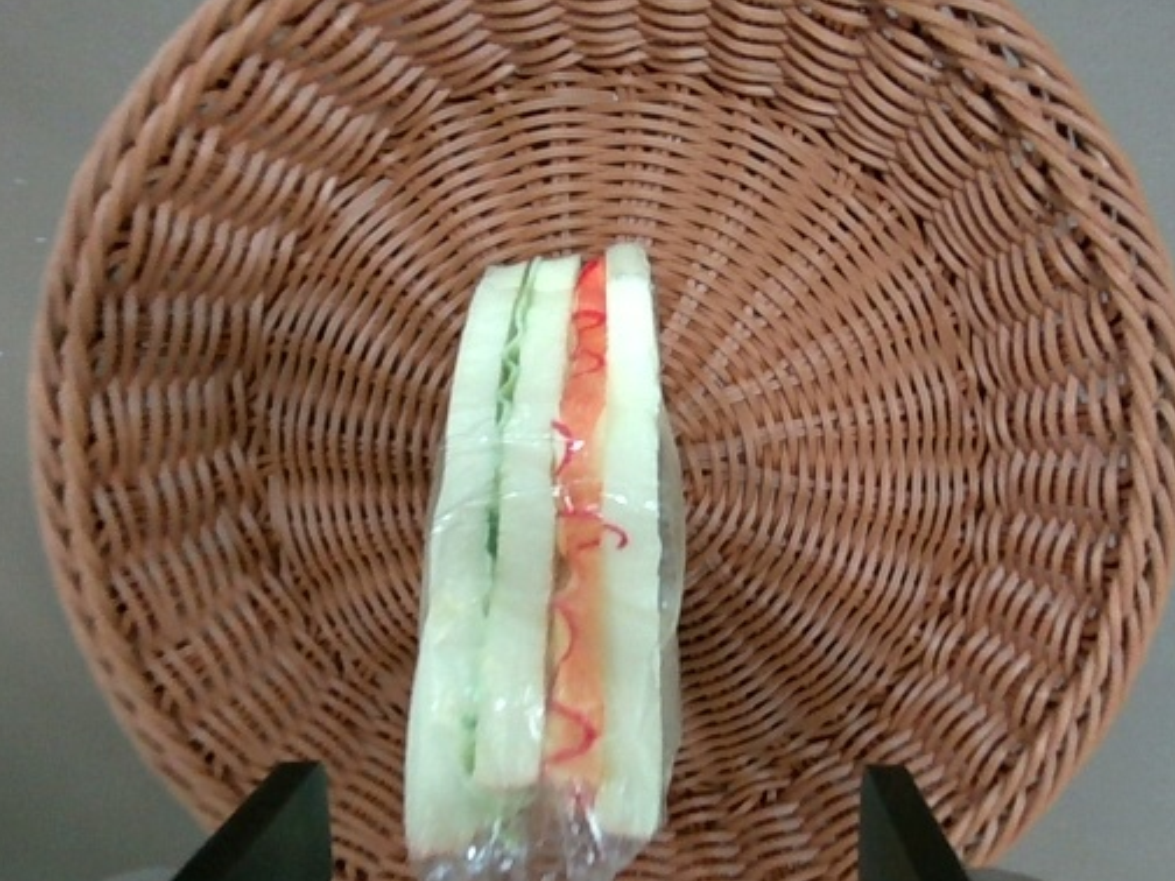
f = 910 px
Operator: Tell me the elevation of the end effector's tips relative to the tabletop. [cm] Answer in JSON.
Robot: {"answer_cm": 12.9}
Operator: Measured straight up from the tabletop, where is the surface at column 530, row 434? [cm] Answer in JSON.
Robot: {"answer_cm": 8.2}
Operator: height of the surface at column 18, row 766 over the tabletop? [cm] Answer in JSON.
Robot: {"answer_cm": 0.0}
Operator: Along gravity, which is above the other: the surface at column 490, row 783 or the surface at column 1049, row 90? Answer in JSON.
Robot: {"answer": "surface at column 490, row 783"}
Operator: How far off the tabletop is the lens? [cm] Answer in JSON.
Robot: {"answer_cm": 27.9}
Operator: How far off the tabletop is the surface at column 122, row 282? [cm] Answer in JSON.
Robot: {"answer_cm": 4.9}
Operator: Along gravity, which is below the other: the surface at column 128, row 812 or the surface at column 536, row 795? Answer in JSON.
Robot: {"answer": "surface at column 128, row 812"}
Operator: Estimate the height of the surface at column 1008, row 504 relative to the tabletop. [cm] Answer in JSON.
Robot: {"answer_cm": 2.3}
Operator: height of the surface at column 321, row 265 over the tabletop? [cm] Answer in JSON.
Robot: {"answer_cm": 1.5}
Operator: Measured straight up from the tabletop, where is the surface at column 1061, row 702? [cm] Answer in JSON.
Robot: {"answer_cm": 5.9}
